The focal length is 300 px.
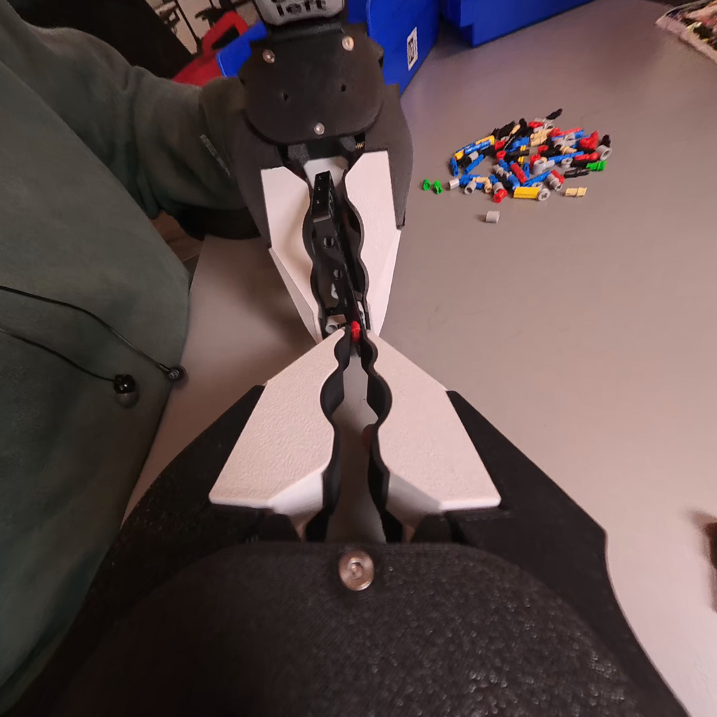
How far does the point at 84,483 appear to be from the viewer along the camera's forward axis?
18.1cm

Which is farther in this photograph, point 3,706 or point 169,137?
point 169,137

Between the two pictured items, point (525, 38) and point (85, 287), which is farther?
point (525, 38)

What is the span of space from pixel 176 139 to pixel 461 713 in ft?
1.27

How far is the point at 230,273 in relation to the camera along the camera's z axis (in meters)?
0.30

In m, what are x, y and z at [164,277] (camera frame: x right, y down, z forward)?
(-0.173, -0.072, 0.268)

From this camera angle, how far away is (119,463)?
196mm

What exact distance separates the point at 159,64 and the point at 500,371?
1.34 metres

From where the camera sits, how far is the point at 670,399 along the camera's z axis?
0.453ft

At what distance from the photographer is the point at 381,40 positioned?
1.053 ft

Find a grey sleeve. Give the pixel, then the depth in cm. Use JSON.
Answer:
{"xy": [492, 216], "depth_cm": 22.6}

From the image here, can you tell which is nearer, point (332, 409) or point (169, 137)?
point (332, 409)

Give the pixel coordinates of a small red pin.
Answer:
[354,329]

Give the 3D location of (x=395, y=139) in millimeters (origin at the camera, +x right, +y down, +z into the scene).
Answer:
(20, -116, 159)

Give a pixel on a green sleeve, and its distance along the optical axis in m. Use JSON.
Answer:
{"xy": [161, 123], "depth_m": 0.276}

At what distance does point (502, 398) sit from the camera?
0.524 feet

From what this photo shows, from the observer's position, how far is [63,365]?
0.601 feet

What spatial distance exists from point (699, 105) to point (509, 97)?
0.523ft

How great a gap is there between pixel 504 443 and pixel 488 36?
58.3cm

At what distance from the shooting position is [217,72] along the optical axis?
675mm
